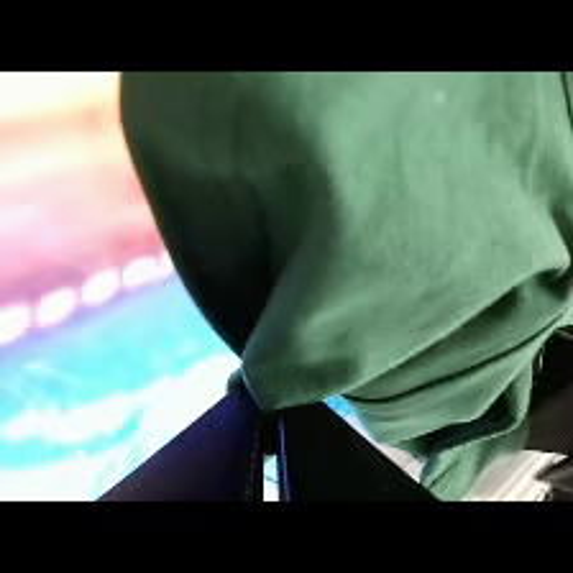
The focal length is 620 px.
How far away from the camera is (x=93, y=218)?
0.148 meters

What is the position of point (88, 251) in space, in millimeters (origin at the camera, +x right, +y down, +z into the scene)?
(-44, -11, 152)

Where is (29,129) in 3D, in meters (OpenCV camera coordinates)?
(-0.050, -0.035, 0.128)

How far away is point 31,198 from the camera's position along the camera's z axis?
0.135 metres

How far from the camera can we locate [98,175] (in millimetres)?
144

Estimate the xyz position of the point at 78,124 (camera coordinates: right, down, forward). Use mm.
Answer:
(-42, -38, 135)

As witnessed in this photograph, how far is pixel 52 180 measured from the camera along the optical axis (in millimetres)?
136

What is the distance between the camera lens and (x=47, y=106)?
0.128 meters

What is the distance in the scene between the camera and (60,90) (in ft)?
0.424

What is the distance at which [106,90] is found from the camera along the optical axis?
0.137 meters

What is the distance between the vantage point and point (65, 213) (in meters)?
0.142

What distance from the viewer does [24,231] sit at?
138 millimetres
